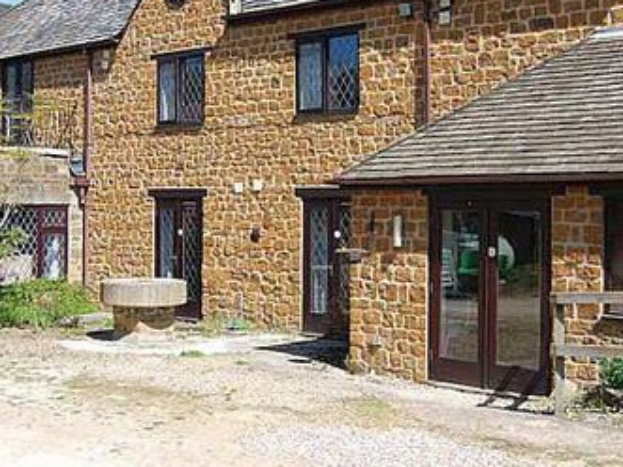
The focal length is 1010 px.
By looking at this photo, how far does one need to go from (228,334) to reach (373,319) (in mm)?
4586

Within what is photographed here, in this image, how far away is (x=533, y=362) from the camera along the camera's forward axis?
12021 mm

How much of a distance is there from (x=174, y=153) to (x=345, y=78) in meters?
4.36

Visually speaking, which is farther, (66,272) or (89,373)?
(66,272)

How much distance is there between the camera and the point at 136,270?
20144 millimetres

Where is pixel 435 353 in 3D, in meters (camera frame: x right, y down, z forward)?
(1.55, 1.49, 12.78)

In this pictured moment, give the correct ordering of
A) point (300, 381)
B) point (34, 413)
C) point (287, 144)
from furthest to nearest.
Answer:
1. point (287, 144)
2. point (300, 381)
3. point (34, 413)

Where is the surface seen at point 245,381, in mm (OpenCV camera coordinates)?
(-830, 1848, 12678)

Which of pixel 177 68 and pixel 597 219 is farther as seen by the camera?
pixel 177 68

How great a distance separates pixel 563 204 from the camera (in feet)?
38.4

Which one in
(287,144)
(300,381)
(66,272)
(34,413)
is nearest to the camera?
(34,413)

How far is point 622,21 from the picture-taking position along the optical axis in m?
13.7

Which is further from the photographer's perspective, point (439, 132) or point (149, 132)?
point (149, 132)

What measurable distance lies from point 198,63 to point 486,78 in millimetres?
6414

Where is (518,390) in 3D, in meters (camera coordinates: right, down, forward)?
(2.42, 1.84, 12.06)

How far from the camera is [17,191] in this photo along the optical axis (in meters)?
19.7

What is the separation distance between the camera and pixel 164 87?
19753 millimetres

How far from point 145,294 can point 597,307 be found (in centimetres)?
736

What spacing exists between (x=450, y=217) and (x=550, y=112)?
1819 mm

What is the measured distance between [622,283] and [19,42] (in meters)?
16.3

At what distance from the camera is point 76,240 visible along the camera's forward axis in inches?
838

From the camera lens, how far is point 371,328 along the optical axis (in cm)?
1342

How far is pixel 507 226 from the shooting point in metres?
12.2
